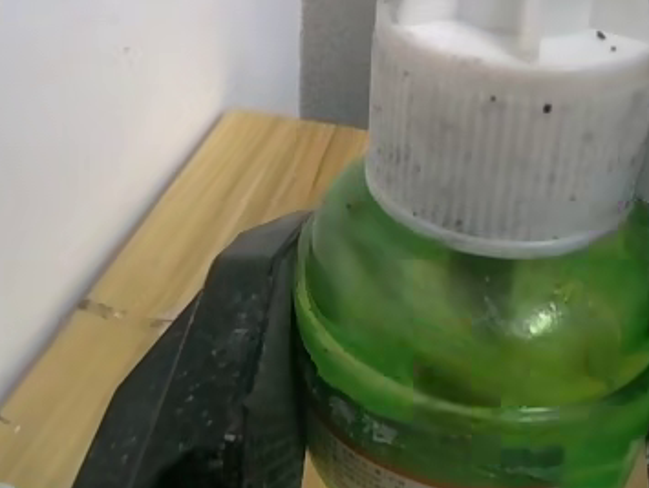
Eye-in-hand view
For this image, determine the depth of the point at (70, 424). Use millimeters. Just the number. 340
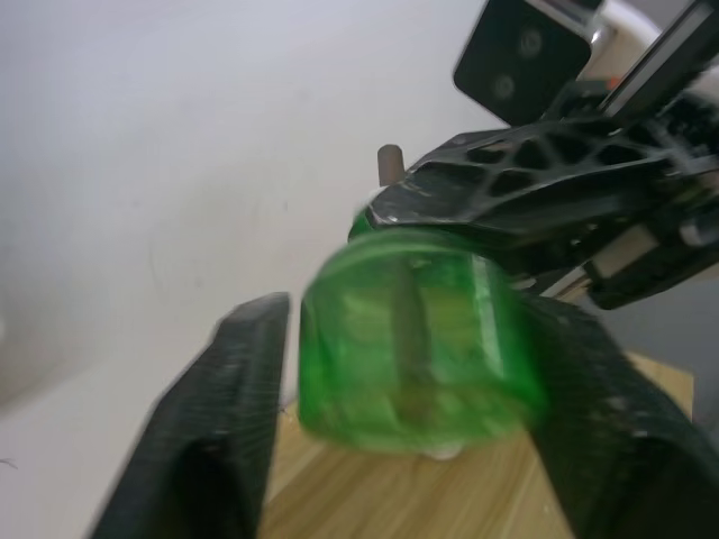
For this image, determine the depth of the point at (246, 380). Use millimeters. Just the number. 67
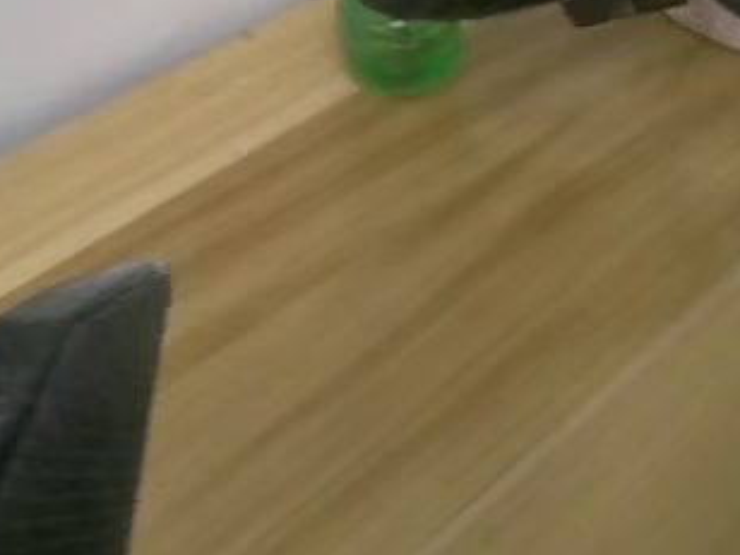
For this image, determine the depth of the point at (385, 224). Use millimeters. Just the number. 324
